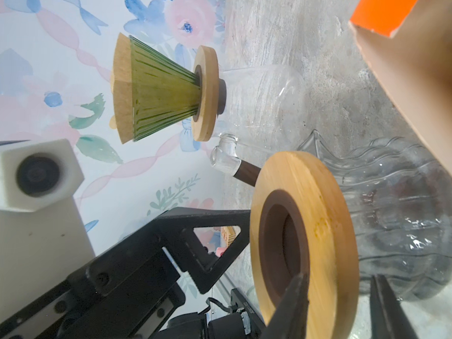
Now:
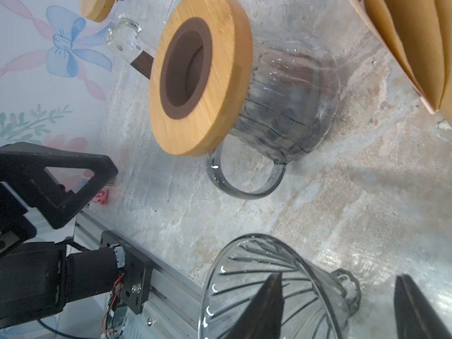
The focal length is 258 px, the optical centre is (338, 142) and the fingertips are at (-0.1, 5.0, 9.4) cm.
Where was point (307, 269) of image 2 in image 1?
out of view
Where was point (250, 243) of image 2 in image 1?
out of view
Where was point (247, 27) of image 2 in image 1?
[348, 230]
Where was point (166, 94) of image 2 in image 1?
[266, 271]
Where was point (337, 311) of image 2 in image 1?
out of view
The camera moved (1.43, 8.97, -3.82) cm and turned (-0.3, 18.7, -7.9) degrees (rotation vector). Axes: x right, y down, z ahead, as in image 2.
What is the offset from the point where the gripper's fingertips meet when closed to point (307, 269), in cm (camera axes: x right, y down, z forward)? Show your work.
In image 1: out of view, so can't triangulate
Depth by eye ≈ 11.9 cm
Right of the camera ≈ -1.4 cm
Down from the camera ≈ 5.5 cm
From the fingertips = (right, down, depth) − fingertips = (-1.4, 5.5, 11.9) − (-0.1, 5.0, 9.4) = (-1.3, 0.5, 2.5) cm
Would closing now pinch that exact spot? no
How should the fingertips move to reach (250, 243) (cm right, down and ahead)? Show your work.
In image 1: out of view, so can't triangulate
Depth by eye ≈ 14.5 cm
Right of the camera ≈ -4.9 cm
Down from the camera ≈ 5.4 cm
From the fingertips = (right, down, depth) − fingertips = (-4.9, 5.4, 14.5) − (-0.1, 5.0, 9.4) = (-4.8, 0.4, 5.1) cm
Would closing now pinch that exact spot? no
